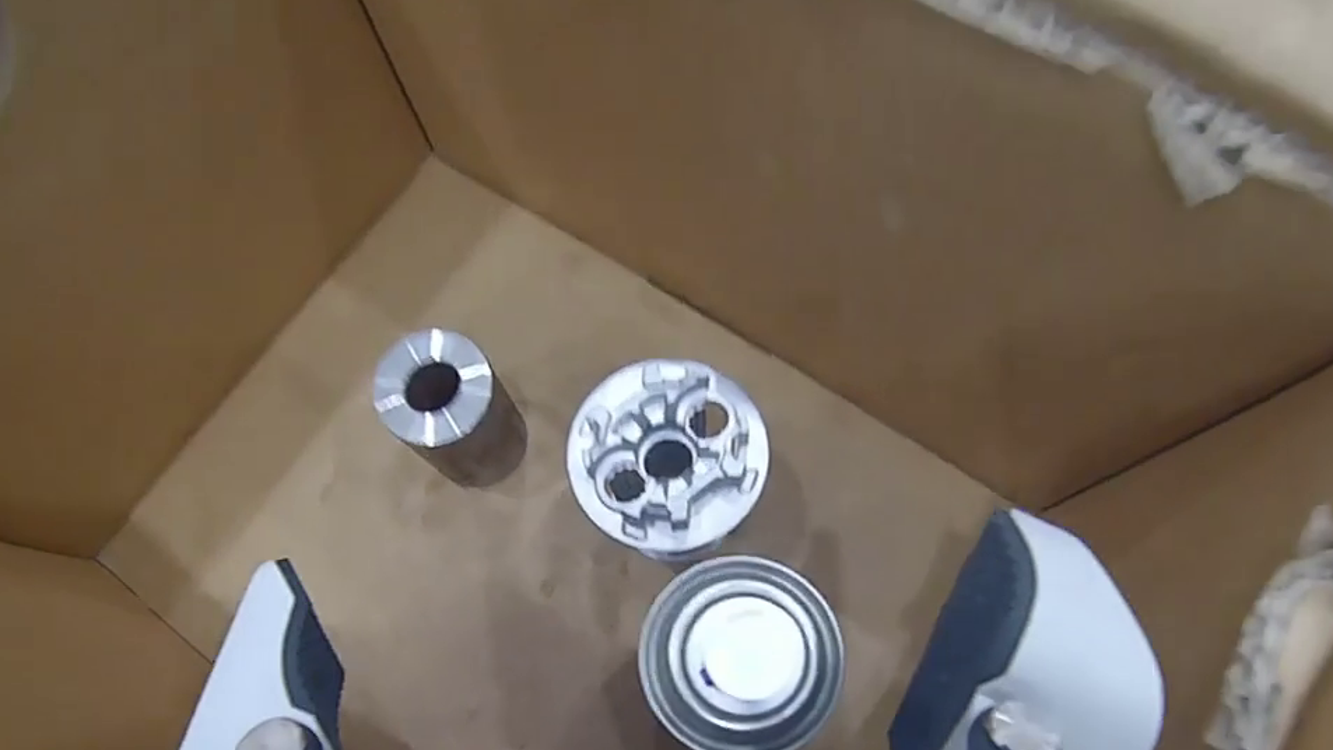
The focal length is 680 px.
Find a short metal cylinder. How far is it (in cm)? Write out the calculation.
Location: (442, 402)
Endpoints: (400, 339), (495, 482)
Span in the image = √((495 − 400)² + (482 − 339)²) = 172 px
True span ≈ 5.9 cm
Distance from the camera = focal length × true span / span in the image = 680 × 5.9 / 172 = 23.3 cm
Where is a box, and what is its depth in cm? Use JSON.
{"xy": [1108, 151], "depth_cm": 11.7}
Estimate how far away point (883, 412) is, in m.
0.245
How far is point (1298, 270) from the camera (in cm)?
11.0
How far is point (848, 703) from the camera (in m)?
0.228
